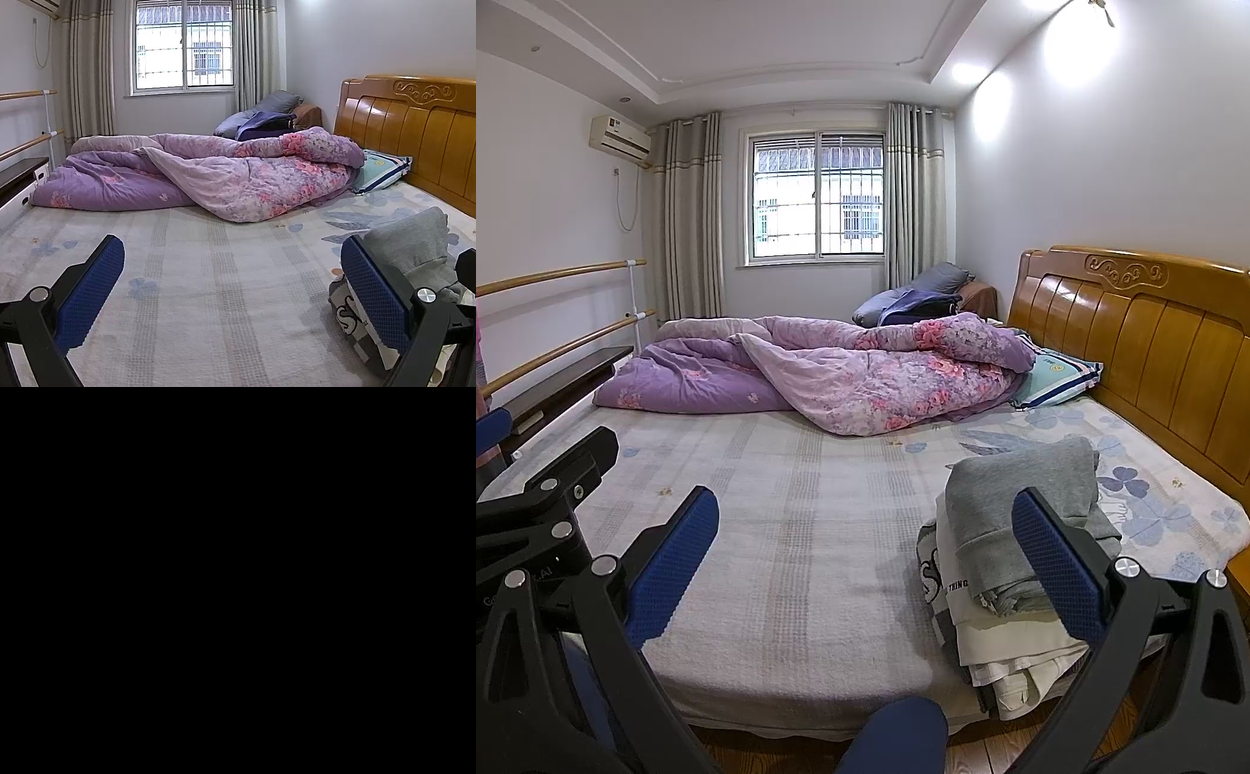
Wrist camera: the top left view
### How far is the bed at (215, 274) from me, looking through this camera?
Approximately 0.75 m.

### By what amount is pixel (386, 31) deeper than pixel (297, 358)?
0.94 m behind.

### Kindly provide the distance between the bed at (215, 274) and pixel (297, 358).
About 0.35 m, straight-line.

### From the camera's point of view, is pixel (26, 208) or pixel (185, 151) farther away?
My answer is pixel (185, 151).

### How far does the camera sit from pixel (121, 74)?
It's about 2.94 m away.

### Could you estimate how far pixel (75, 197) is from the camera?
Somewhere near 1.05 m.

